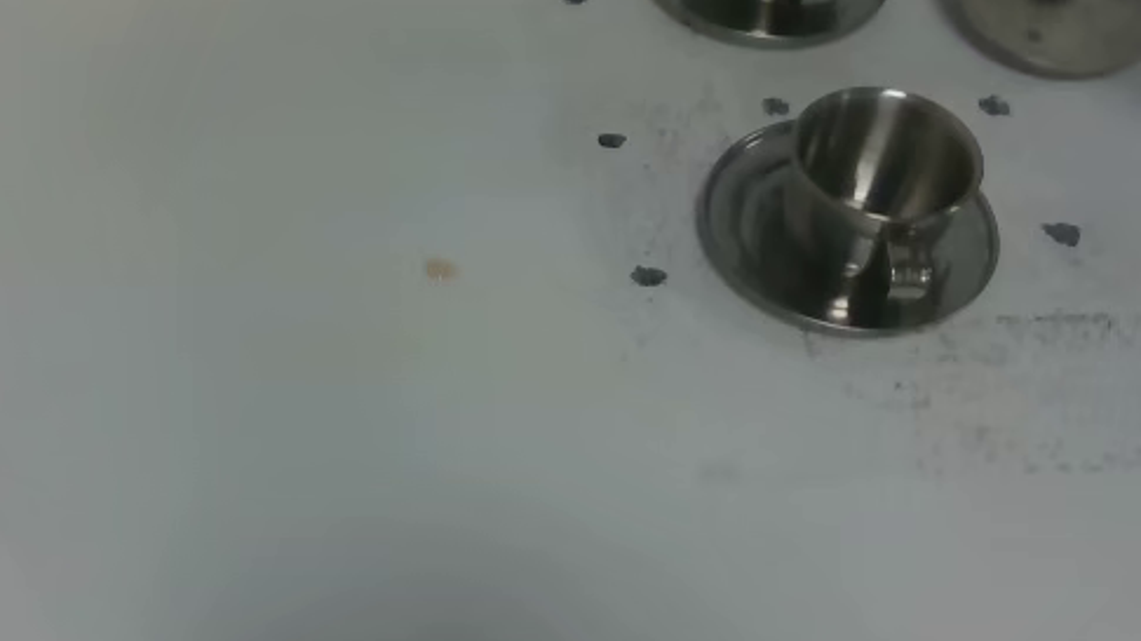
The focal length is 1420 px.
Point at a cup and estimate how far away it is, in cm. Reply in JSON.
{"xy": [888, 165], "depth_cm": 46.1}
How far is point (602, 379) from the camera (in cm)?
44.5
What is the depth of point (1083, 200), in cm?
48.8
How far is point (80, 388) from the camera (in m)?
0.441
